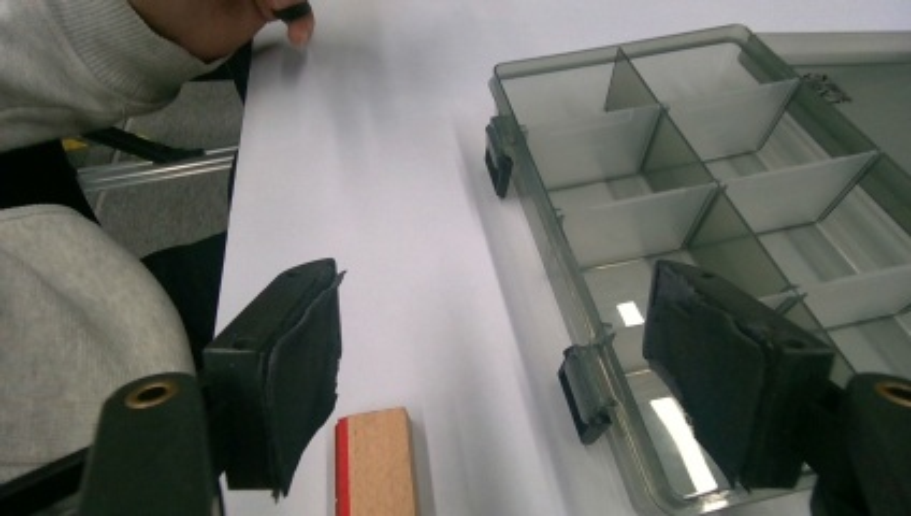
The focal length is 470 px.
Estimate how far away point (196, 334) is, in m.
0.293
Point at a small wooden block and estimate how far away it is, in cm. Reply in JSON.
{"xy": [377, 465], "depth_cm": 14.9}
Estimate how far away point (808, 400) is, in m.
0.066
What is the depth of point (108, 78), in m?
0.276
